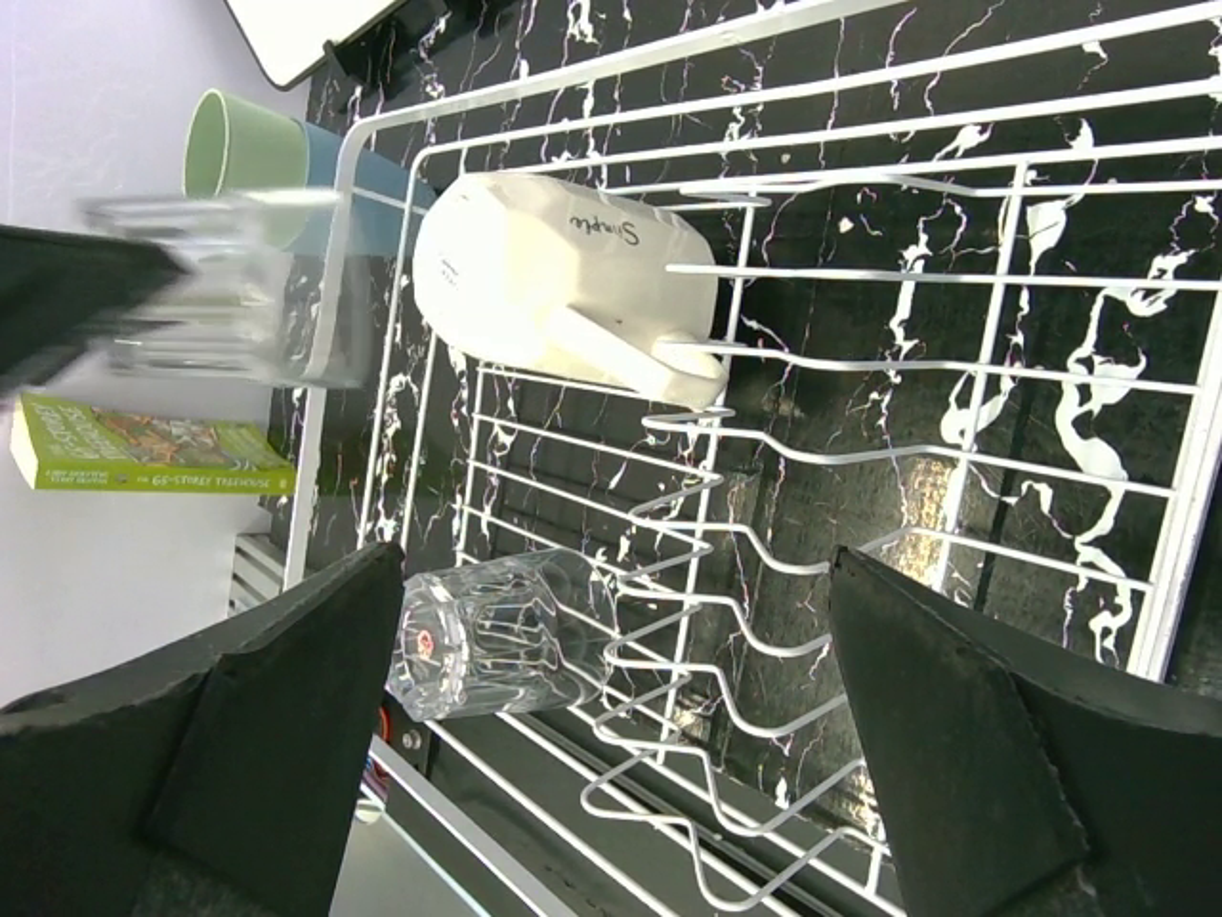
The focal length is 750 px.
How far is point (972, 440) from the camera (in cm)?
28.0
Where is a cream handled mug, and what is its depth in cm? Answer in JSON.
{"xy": [541, 276], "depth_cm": 28.0}
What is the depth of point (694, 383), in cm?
29.5
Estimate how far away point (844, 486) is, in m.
0.32
